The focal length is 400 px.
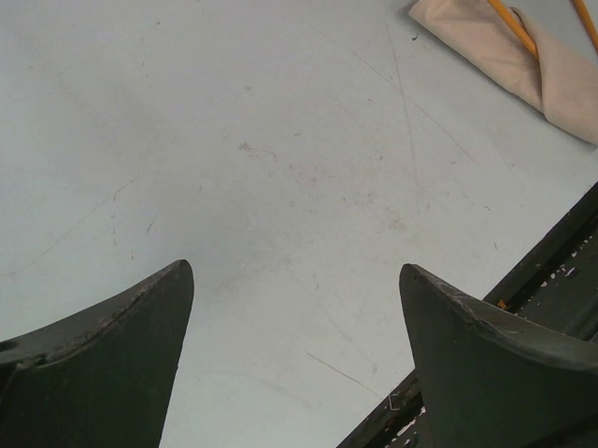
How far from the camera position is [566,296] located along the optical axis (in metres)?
0.380

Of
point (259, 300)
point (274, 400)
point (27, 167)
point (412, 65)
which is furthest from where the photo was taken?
point (412, 65)

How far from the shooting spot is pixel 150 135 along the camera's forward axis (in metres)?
0.412

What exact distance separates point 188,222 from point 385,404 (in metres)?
0.245

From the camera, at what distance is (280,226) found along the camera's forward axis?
0.390 m

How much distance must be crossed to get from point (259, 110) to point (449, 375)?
371 mm

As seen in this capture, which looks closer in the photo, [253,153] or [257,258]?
[257,258]

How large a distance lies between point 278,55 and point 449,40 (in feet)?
0.625

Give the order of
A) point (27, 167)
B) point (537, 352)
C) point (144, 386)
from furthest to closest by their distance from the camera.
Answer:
1. point (27, 167)
2. point (144, 386)
3. point (537, 352)

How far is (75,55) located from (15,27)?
0.079 metres

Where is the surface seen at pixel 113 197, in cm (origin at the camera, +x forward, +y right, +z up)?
(39.2, -18.2, 2.6)

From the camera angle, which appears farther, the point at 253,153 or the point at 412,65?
the point at 412,65

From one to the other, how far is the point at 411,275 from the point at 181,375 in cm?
27.8

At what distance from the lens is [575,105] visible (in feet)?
1.373

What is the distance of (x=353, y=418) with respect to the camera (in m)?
0.342

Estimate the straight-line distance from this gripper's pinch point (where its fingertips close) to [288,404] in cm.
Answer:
23.7

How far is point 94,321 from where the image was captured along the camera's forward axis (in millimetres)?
89

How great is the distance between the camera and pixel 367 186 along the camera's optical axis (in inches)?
15.99

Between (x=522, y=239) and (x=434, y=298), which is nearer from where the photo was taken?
(x=434, y=298)

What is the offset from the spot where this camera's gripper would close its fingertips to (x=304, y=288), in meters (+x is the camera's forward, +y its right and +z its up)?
(0.224, 0.007, -0.042)

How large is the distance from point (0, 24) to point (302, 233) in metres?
0.412

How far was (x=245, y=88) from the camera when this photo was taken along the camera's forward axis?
434 mm

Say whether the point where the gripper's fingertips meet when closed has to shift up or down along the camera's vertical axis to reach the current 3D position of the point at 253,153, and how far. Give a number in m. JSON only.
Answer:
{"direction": "up", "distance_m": 0.091}

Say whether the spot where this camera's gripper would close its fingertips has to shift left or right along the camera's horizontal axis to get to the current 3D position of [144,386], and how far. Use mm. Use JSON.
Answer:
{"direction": "left", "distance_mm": 39}

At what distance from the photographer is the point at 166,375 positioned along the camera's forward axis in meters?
0.125

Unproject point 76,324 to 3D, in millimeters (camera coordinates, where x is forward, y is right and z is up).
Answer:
(88, -49, -22)

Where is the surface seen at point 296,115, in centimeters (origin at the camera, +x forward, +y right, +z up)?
(42.7, -0.3, 11.5)
